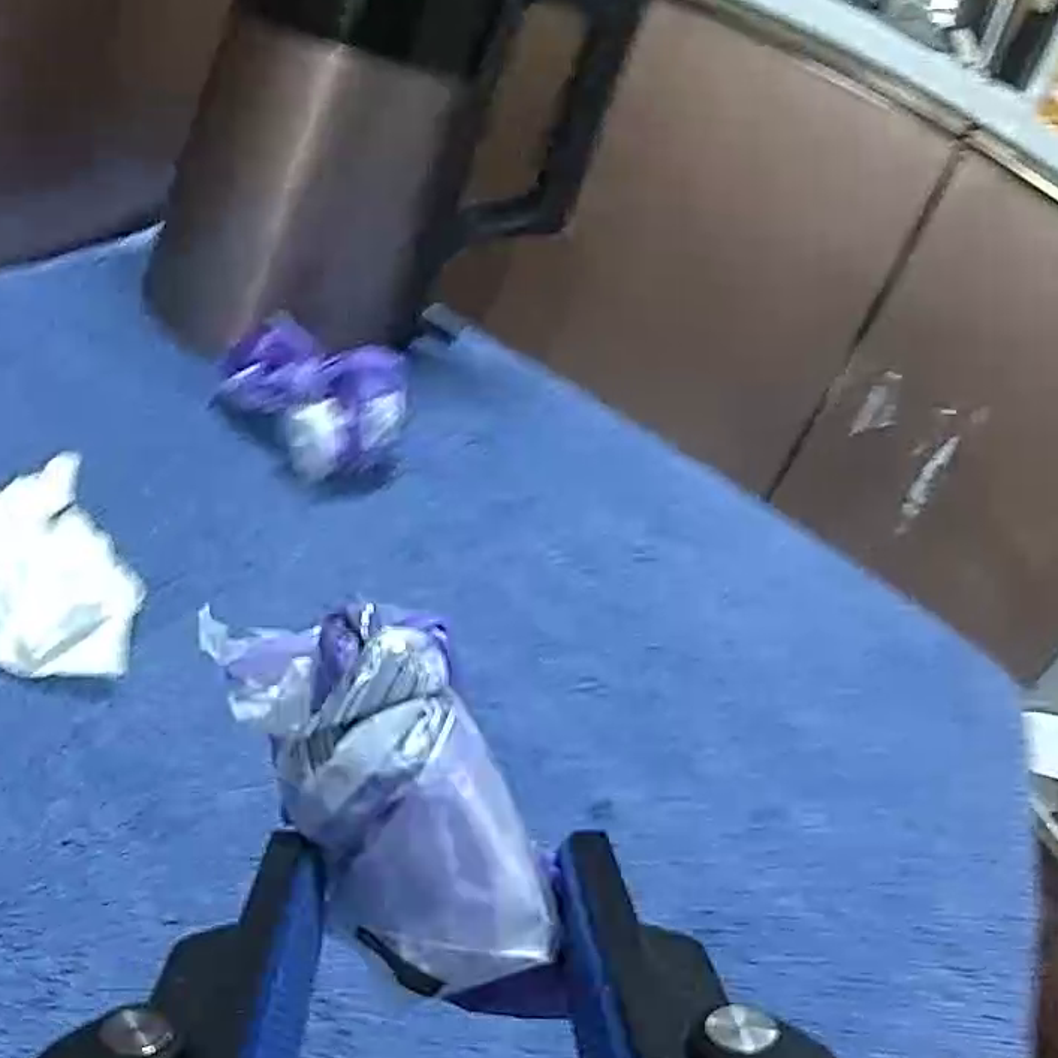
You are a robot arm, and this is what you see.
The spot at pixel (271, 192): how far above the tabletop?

8.5 centimetres

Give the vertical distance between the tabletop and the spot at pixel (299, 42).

15.8 centimetres

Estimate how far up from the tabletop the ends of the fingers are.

10.3 centimetres

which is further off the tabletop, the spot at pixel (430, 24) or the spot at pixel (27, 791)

The spot at pixel (430, 24)

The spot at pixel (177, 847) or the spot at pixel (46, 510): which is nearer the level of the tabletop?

The spot at pixel (177, 847)

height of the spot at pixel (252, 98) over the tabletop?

12.5 centimetres

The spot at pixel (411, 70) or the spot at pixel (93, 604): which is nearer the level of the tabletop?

The spot at pixel (93, 604)

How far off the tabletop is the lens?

20.9 centimetres

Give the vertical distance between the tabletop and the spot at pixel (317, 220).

7.7 centimetres

